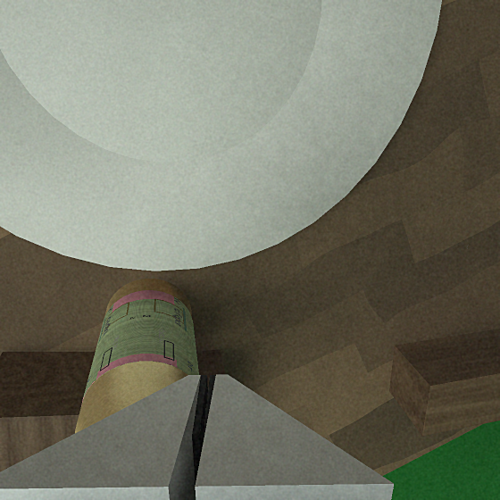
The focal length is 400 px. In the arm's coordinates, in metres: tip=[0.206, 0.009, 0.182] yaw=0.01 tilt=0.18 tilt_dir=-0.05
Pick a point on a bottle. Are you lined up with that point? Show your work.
Bottle: at (139, 348)
Where the gripper would land: (188, 249)
Offset right in the image ≈ -0.025 m
Offset up in the image ≈ -0.023 m
Image right, in the arm's axes = (cos(yaw), sin(yaw)) = (cos(0.01), sin(0.01)) = (1.000, 0.010)
Image up, in the arm's axes = (-sin(yaw), cos(yaw)) = (-0.010, 1.000)
Move = offset right × image right + offset up × image up = -0.025 × (1.000, 0.010) + (-0.023) × (-0.010, 1.000) = (-0.025, -0.023) m
Goal = tip + move = (0.206, 0.009) + (-0.025, -0.023) = (0.181, -0.014) m
Distance to move = √((-0.025)² + (-0.023)²) = 0.034 m
Lined up (within 0.02 m)? 0.034 ≥ 0.02, so no
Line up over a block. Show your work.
Block: at (39, 400)
Where the gripper would land: (188, 249)
Offset right in the image ≈ -0.079 m
Offset up in the image ≈ -0.065 m
Image right, in the arm's axes = (cos(yaw), sin(yaw)) = (cos(0.01), sin(0.01)) = (1.000, 0.010)
Image up, in the arm's axes = (-sin(yaw), cos(yaw)) = (-0.010, 1.000)
Move = offset right × image right + offset up × image up = -0.079 × (1.000, 0.010) + (-0.065) × (-0.010, 1.000) = (-0.078, -0.066) m
Goal = tip + move = (0.206, 0.009) + (-0.078, -0.066) = (0.128, -0.057) m
Distance to move = √((-0.078)² + (-0.066)²) = 0.102 m
Lined up before moving (within 0.02 m)? 0.102 ≥ 0.02, so no
